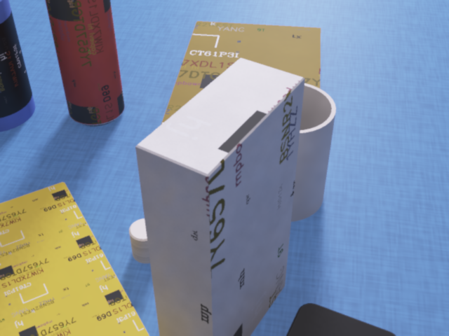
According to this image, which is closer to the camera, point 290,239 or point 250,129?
point 250,129

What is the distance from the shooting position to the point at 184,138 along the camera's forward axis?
0.273 m

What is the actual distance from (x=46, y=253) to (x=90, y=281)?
0.044 metres

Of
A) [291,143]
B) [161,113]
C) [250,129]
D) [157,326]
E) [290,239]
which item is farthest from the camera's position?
[161,113]

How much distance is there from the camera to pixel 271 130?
0.977 ft

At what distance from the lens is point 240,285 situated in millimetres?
340

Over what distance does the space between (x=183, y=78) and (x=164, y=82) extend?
25 mm

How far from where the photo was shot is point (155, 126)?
1.860 feet

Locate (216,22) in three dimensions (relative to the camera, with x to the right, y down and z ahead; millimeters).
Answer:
(-9, -170, 702)

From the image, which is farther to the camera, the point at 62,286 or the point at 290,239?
the point at 290,239

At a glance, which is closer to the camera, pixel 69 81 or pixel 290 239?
pixel 290 239

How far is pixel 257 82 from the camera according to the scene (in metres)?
0.308

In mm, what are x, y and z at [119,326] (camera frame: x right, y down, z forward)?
(-66, 100, 382)

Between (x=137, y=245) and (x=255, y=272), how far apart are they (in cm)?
10.8

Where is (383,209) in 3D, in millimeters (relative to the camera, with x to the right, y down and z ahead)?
(127, 33, 481)

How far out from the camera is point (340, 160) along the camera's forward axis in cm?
52.8

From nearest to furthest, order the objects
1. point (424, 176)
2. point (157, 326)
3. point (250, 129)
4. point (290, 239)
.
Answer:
point (250, 129), point (157, 326), point (290, 239), point (424, 176)

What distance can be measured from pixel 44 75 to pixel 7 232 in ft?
0.794

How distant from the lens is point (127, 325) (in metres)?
0.383

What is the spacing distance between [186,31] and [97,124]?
0.204m

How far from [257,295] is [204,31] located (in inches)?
15.37

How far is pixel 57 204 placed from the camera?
466mm

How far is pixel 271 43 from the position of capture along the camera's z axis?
2.178 feet
